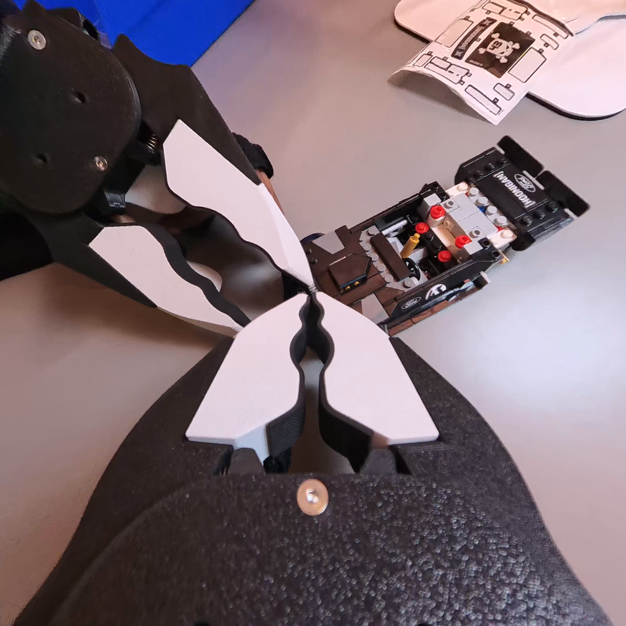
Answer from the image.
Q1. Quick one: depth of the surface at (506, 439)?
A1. About 13.9 centimetres.

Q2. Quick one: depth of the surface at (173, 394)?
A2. About 7.5 centimetres.

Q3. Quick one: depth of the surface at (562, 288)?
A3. About 15.9 centimetres.

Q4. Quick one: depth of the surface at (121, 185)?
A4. About 12.6 centimetres.

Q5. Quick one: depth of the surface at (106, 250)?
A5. About 12.7 centimetres.

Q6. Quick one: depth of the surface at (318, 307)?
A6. About 11.5 centimetres.

